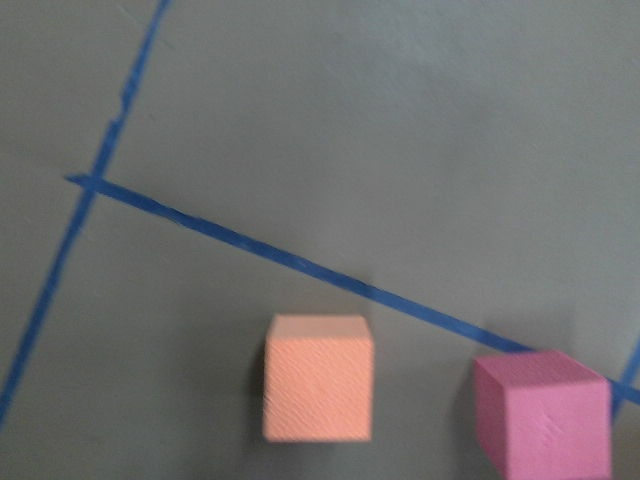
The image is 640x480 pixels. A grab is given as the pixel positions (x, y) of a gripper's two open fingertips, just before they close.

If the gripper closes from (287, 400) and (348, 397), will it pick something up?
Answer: No

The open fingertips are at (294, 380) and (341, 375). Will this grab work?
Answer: No

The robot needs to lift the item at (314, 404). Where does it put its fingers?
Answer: [[254, 370], [381, 371]]

